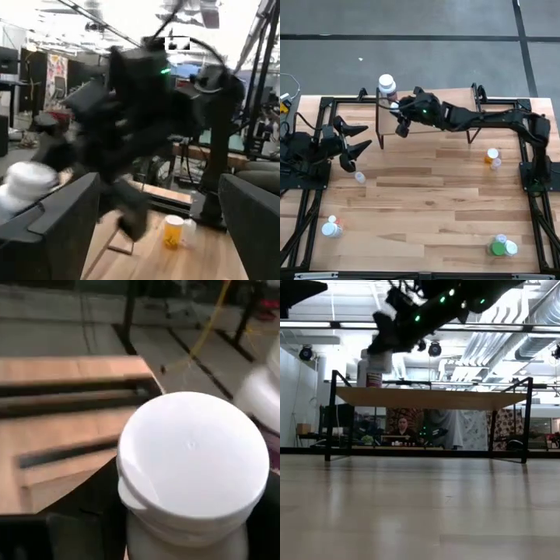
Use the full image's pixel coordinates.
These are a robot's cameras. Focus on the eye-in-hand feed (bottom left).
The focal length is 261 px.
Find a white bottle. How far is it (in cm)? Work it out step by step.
Position in the image: (191, 470)
Endpoints: (119, 475), (267, 475)
Apparent size = 267 − 119 = 148 px
True size ≈ 3.7 cm
Depth = focal length × true size / apparent size = 261 × 3.7 / 148 = 6.5 cm
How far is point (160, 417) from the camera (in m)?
0.073
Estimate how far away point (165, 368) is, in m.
2.245
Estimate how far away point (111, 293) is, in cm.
317.6
